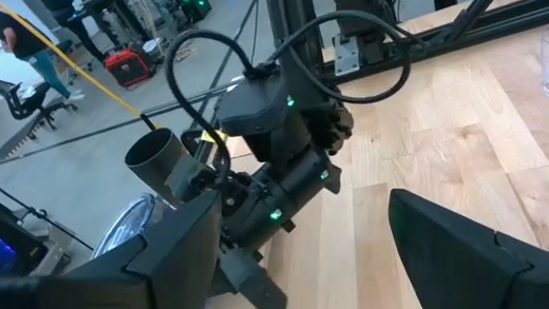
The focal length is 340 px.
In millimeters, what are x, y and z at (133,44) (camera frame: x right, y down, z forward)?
(-1718, -1339, 4126)

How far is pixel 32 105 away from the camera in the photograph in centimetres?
389.4

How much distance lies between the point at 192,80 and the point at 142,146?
316.0 centimetres

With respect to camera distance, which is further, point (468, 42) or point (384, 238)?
point (468, 42)

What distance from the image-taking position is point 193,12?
4.919 meters

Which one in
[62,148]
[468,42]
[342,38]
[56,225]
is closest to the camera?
[468,42]

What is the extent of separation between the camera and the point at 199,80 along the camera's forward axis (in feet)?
11.164

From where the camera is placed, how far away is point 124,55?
4.016 metres

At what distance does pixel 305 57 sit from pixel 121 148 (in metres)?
2.905

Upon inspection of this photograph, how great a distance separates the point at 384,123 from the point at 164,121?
2725 millimetres

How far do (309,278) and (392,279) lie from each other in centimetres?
9.8

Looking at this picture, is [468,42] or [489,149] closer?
[489,149]

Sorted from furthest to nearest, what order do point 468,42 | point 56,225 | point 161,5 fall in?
point 161,5 → point 56,225 → point 468,42

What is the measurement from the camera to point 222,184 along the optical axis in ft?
0.905

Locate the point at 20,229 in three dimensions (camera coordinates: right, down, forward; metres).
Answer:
(-1.454, 0.429, 1.947)

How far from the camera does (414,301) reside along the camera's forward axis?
0.354 m

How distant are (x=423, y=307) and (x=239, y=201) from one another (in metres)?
0.217

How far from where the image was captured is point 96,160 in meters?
2.947

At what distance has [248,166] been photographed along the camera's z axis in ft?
1.838

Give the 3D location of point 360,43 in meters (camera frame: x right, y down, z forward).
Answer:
(0.169, -0.218, 0.667)

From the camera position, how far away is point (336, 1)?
1.735ft

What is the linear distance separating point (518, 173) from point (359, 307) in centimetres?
24.7

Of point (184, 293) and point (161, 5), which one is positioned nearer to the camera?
point (184, 293)
